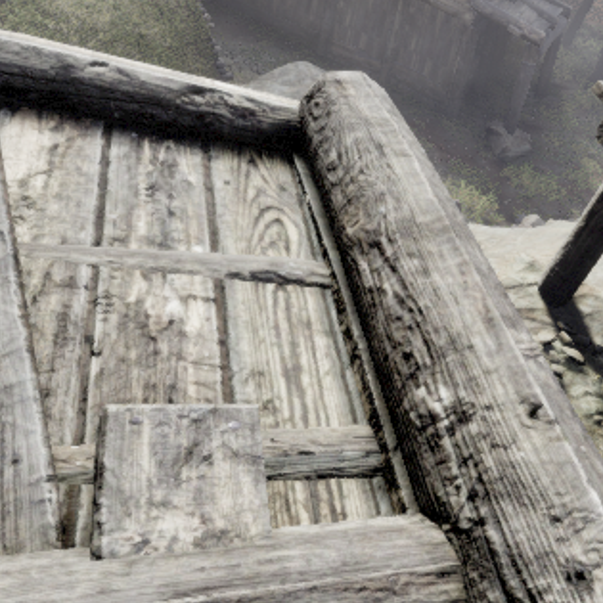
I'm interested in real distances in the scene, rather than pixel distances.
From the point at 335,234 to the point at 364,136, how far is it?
1.43 ft

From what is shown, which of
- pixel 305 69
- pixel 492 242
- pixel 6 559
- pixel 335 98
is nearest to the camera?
pixel 6 559

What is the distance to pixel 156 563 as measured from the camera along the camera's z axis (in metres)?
1.45

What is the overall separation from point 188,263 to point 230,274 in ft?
0.52

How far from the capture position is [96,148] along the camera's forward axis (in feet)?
8.60

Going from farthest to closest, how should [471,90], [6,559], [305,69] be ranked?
[471,90]
[305,69]
[6,559]

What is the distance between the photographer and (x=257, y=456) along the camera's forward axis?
1.68 metres

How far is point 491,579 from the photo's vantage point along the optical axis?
1515mm

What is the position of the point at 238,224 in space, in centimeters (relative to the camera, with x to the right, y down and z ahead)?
(-25, -33, 257)

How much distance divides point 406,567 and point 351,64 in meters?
20.4

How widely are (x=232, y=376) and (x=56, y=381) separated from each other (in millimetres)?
507

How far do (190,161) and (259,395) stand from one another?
122 cm

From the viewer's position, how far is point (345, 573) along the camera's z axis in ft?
4.95

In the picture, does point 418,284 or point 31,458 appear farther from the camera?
point 418,284

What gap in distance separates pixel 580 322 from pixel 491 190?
10.1 meters

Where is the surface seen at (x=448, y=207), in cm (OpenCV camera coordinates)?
(57, -37, 228)

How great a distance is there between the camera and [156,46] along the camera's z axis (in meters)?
13.1

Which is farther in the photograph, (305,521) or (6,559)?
(305,521)

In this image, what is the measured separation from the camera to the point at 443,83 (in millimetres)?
18602

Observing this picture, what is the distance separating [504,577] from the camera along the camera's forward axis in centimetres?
149

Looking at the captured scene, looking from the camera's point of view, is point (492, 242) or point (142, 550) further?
point (492, 242)

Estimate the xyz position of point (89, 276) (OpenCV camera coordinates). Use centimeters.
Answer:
(-70, -10, 217)

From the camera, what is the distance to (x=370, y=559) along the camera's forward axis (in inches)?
61.3
